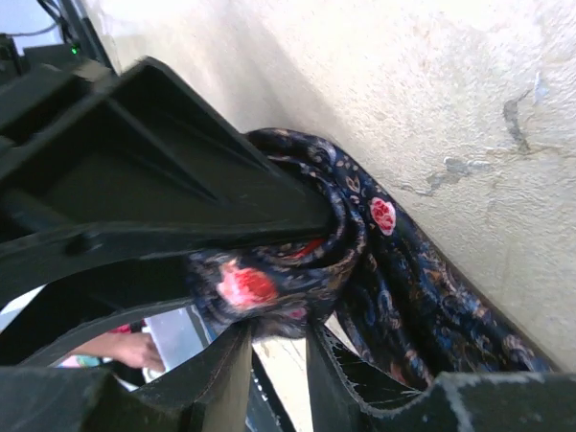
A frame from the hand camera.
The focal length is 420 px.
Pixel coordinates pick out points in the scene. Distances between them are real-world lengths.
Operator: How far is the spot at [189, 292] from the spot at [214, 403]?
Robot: 84 millimeters
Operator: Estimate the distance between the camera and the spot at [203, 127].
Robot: 134 millimeters
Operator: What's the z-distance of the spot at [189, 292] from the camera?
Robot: 146 millimeters
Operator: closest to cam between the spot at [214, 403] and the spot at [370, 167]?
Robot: the spot at [214, 403]
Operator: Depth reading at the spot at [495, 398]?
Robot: 32 millimeters
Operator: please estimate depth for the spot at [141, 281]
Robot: 143 millimeters
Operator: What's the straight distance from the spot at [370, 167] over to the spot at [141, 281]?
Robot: 87 millimeters
